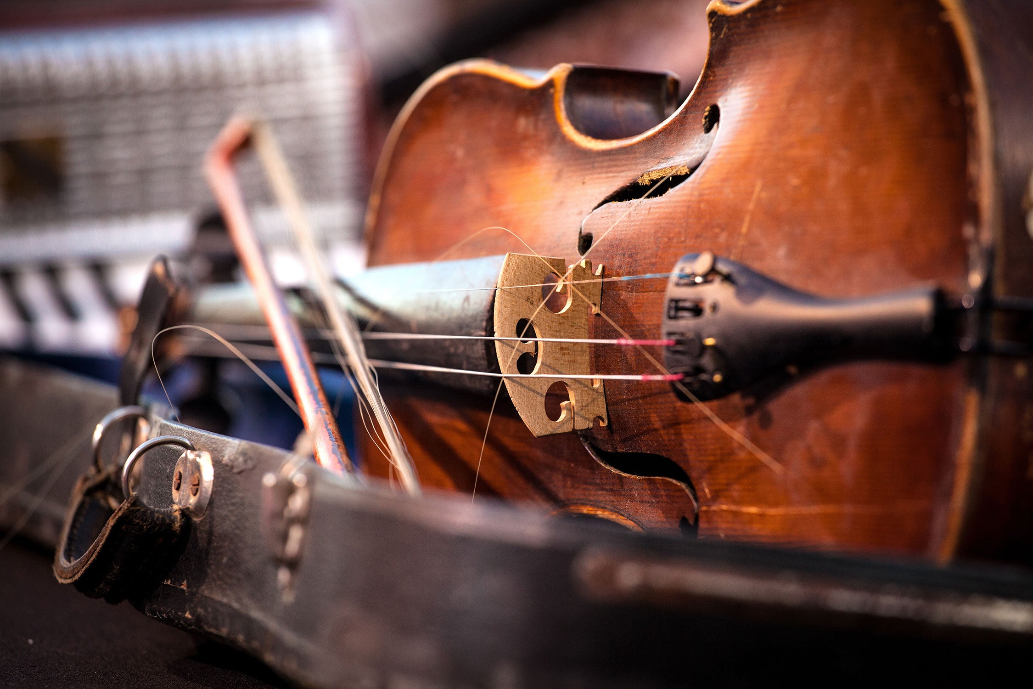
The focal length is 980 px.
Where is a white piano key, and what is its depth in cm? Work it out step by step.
Location: (89, 311)
Opposite edges: (70, 263), (106, 353)
Apparent size = √((106 - 70)² + (353 - 263)²) = 97 px
Real size ≈ 4.9 cm
Depth = focal length · real size / apparent size = 980 · 4.9 / 97 = 49.5 cm
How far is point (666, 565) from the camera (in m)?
0.131
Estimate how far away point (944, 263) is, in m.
0.148
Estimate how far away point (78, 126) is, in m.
0.507
